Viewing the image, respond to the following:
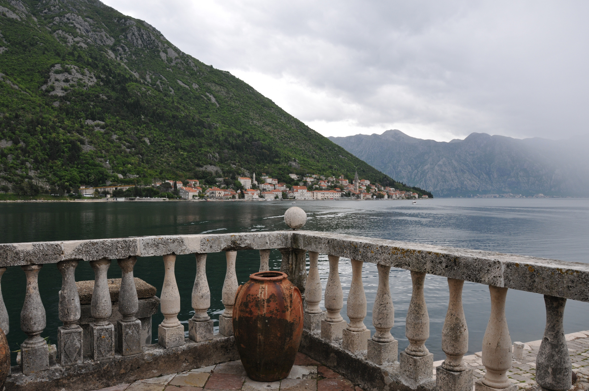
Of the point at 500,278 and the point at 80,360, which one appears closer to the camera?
the point at 500,278

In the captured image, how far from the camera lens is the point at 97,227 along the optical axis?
4444cm

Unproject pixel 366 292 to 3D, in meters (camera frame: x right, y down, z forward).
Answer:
(3.69, 4.96, 17.92)

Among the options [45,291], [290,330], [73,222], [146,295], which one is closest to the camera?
[290,330]

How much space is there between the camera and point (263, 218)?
61.7m

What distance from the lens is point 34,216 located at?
56.8 metres

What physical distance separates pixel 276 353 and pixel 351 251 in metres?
1.16

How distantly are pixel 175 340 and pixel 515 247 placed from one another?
38672 millimetres

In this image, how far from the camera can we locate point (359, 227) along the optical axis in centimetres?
5175

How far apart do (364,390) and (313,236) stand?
158 cm

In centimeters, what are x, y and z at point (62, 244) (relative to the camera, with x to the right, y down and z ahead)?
(-200, 42, 303)

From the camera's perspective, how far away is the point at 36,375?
2.99 metres

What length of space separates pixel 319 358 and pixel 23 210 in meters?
84.1

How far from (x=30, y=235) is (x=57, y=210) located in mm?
41451

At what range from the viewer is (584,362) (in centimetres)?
689

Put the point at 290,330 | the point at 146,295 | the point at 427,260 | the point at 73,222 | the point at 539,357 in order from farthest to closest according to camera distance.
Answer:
the point at 73,222
the point at 146,295
the point at 290,330
the point at 427,260
the point at 539,357

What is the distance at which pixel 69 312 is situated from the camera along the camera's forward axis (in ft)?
10.1

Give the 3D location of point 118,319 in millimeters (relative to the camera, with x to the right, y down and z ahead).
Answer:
(-1963, 1386, 3914)

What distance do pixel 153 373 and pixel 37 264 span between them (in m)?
1.48

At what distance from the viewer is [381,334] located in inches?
122

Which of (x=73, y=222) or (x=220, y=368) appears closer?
(x=220, y=368)

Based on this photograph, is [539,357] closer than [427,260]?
Yes

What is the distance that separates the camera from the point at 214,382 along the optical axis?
3.33 metres
